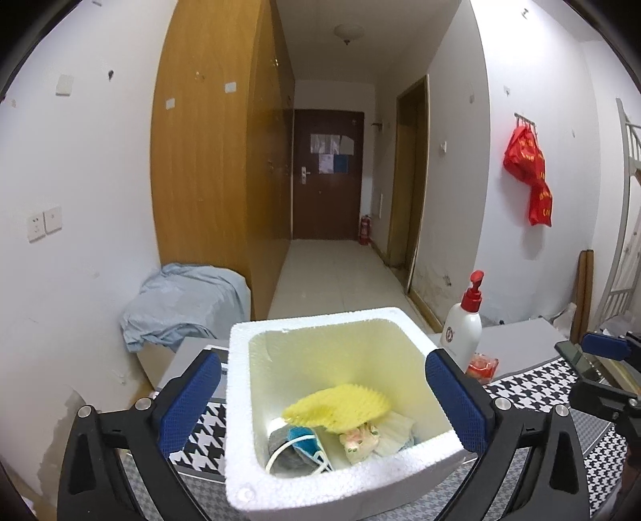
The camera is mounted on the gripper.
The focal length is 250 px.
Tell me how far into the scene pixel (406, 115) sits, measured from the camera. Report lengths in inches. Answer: Approx. 83 in.
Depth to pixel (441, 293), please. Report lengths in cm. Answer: Approx. 163 cm.
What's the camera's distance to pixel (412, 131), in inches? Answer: Approx. 86 in.
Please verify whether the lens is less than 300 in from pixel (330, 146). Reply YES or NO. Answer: YES.
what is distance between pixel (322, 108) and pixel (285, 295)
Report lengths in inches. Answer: Approx. 111 in.
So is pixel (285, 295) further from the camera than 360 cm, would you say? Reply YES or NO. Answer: NO.
